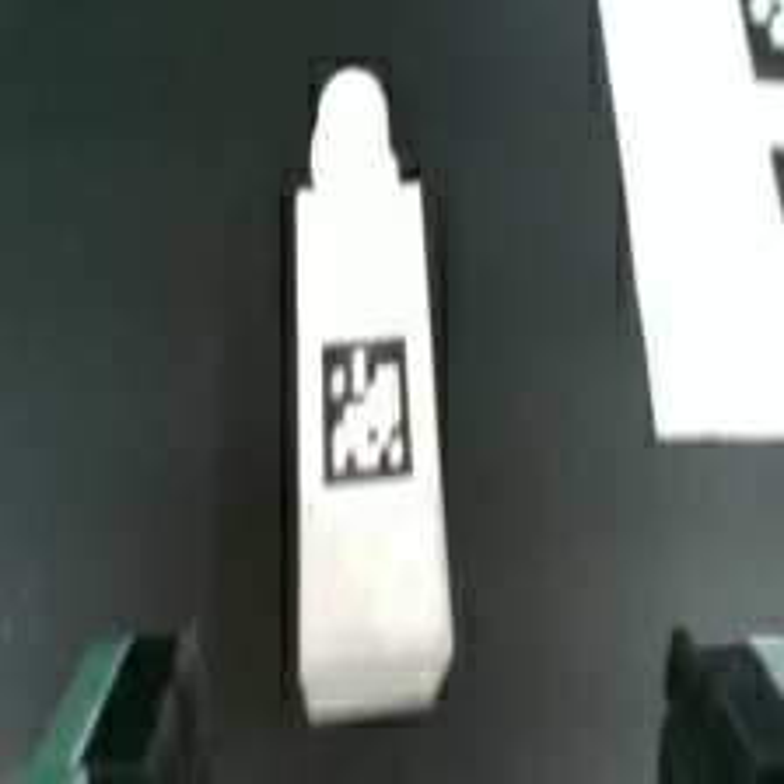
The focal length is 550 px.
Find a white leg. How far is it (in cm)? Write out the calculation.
Pixel: (372, 404)
Edge pixels: (302, 397), (435, 397)
Size in the image = 435 − 302 = 133 px
Actual size ≈ 3.0 cm
Distance = focal length × actual size / size in the image = 550 × 3.0 / 133 = 12.4 cm
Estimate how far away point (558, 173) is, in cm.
18.0
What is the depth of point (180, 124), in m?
0.175
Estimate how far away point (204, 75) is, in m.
0.180
